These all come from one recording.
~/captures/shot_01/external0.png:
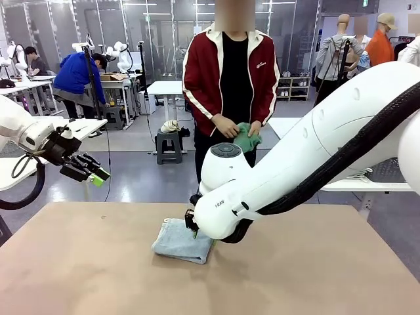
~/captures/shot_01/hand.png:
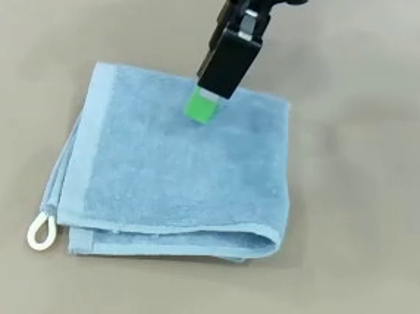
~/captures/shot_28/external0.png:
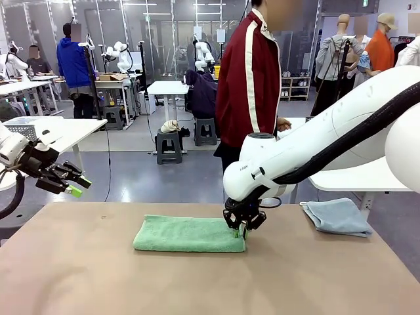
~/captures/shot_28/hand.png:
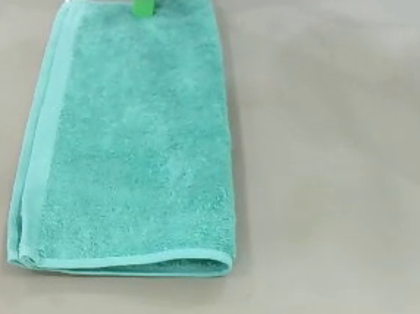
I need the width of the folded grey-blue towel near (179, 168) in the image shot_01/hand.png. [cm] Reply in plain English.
roughly 19.7 cm
